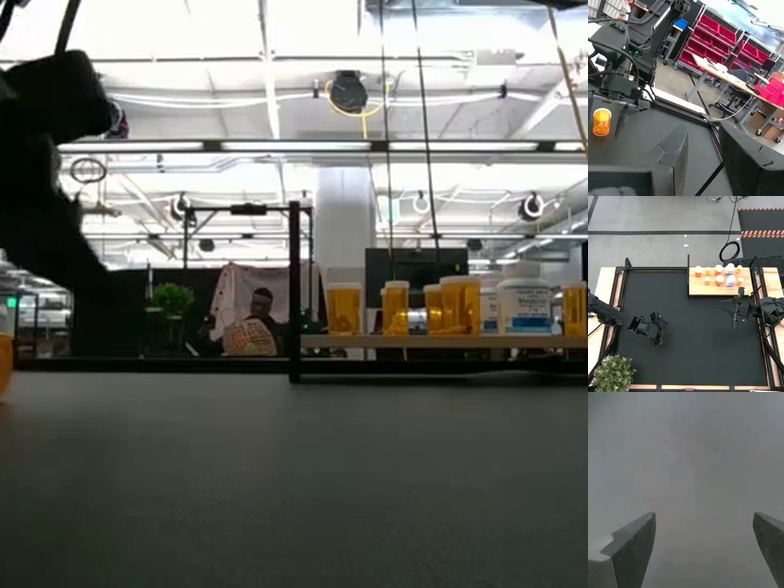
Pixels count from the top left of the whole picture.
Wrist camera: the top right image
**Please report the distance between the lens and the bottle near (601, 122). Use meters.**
0.441 m

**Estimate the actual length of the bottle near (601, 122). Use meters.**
0.075 m

